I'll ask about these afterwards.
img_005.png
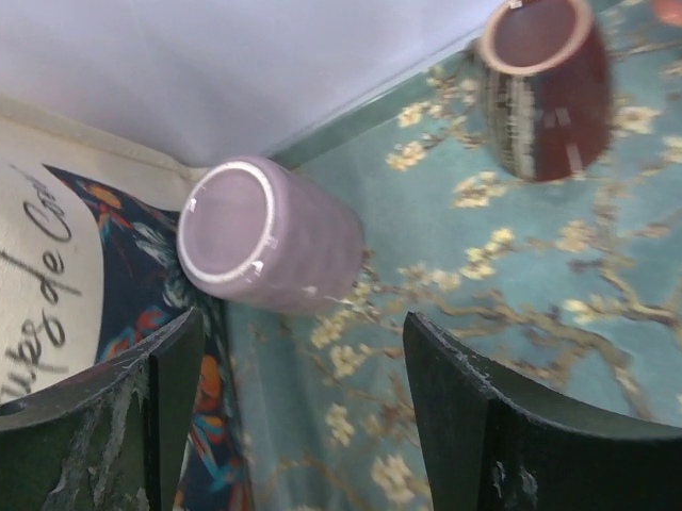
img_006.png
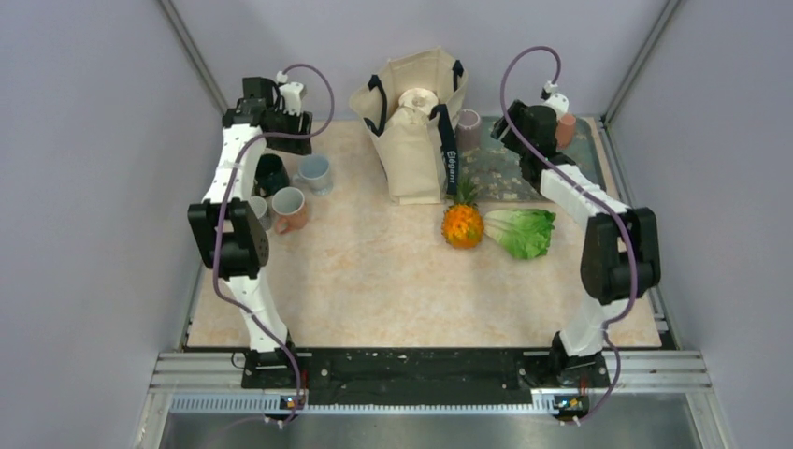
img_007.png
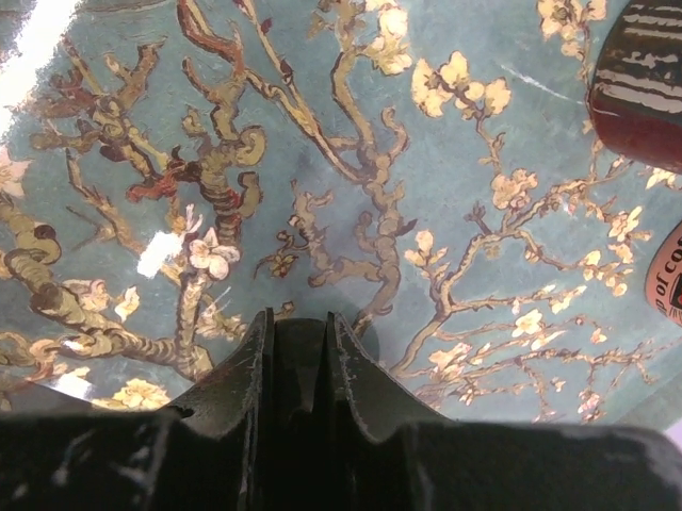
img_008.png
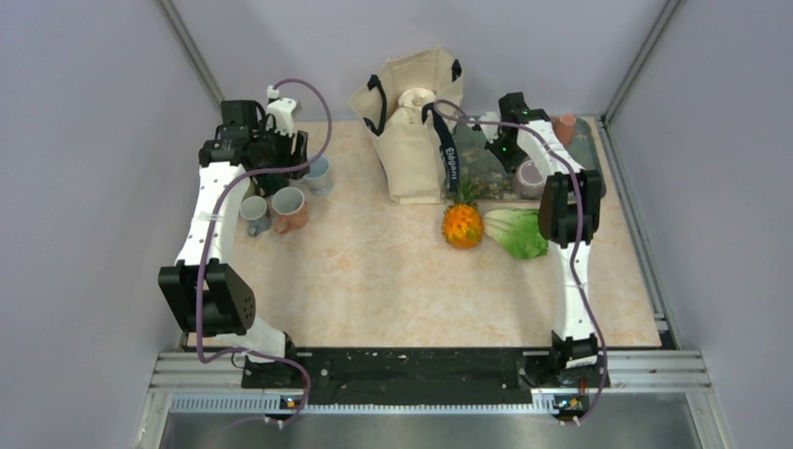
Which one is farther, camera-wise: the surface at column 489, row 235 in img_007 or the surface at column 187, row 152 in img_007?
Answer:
The surface at column 489, row 235 in img_007
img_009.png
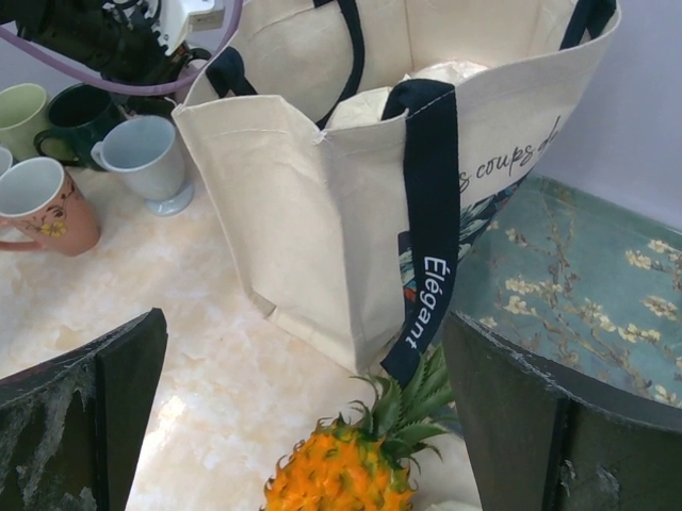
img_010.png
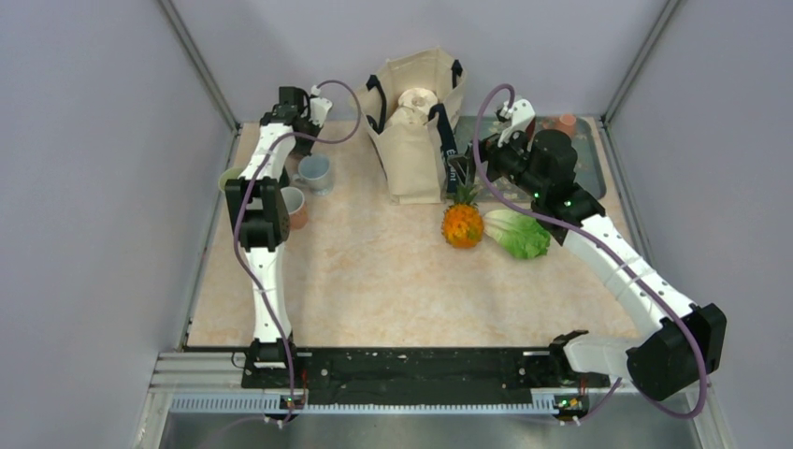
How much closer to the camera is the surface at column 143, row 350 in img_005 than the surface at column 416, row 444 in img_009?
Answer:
26.0 cm
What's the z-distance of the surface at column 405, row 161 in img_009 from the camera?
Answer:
Approximately 30.4 cm
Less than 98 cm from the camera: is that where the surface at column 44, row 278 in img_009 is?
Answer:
Yes
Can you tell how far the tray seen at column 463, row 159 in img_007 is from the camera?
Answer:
Approximately 15.7 cm
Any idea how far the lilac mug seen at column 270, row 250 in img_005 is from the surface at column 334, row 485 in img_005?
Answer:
Approximately 15.6 cm
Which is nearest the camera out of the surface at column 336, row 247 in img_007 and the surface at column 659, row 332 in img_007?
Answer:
The surface at column 336, row 247 in img_007
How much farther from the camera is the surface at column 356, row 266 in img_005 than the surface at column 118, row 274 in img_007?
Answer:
15.7 cm
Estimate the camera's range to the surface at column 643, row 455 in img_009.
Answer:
Approximately 6.2 cm
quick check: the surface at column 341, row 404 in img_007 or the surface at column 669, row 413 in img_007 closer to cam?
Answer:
The surface at column 341, row 404 in img_007
